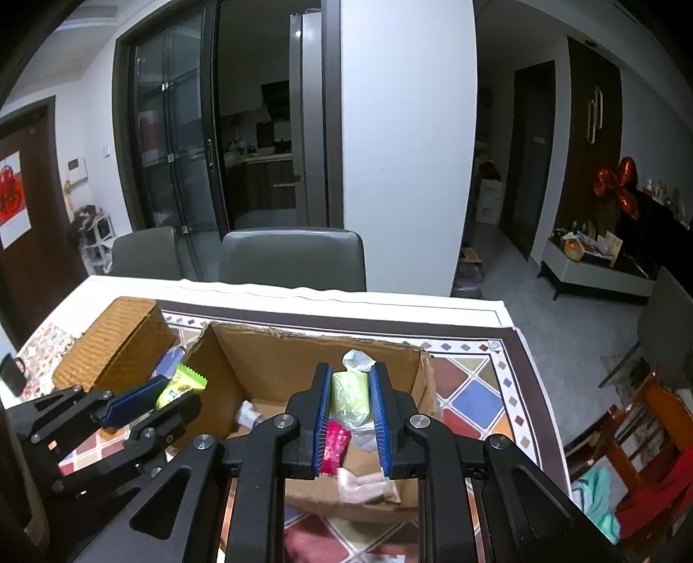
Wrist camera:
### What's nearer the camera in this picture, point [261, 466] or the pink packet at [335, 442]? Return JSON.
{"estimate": "point [261, 466]"}

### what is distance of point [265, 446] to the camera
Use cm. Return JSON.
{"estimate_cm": 6.4}

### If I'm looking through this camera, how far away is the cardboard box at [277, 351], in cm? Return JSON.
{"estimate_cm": 26.8}

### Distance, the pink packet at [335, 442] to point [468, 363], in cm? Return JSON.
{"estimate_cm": 25.6}

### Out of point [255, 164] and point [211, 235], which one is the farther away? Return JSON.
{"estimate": "point [255, 164]"}

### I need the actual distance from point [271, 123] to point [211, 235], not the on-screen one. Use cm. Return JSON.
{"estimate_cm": 237.5}

